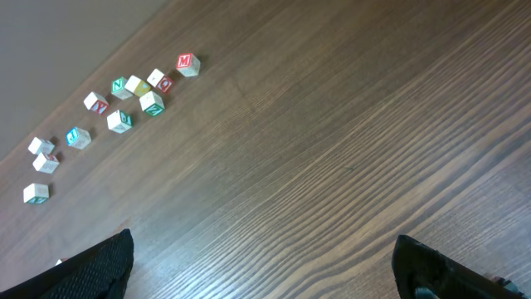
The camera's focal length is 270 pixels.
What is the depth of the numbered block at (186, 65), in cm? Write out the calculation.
True size: about 4.4 cm
Edge pixels: (176, 65), (200, 65)
Size in the image = 200 - 176 = 24 px
Distance from the camera = focal length * true size / size in the image = 270 * 4.4 / 24 = 49.5 cm
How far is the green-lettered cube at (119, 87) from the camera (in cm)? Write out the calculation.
True size: about 4.2 cm
Edge pixels: (116, 79), (124, 99)
Size in the image = sqrt((124 - 116)^2 + (99 - 79)^2) = 22 px
Distance from the camera = focal length * true size / size in the image = 270 * 4.2 / 22 = 51.5 cm
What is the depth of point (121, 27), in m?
0.594
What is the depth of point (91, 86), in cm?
61.7
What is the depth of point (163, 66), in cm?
55.6
